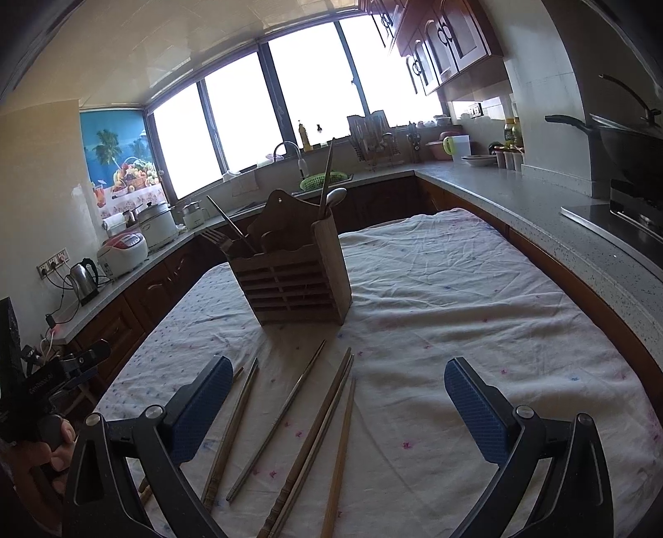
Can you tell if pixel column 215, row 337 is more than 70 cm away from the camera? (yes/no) no
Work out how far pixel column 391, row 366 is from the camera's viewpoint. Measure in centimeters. 25.2 cm
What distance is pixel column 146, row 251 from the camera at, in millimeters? 1153 mm
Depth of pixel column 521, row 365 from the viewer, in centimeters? 19.3 cm
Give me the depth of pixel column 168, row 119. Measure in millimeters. 1704 mm
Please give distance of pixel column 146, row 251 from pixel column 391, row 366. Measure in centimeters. 148.3 cm
